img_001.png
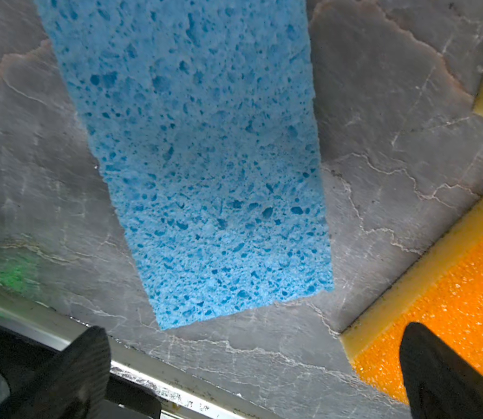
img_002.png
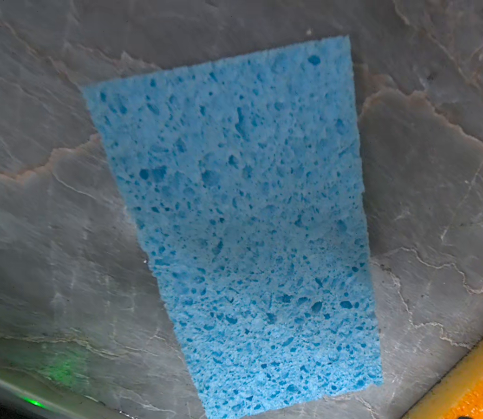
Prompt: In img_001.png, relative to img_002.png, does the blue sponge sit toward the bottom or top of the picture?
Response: top

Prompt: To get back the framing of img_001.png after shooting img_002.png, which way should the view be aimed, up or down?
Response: down

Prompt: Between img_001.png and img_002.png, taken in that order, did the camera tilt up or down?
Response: up

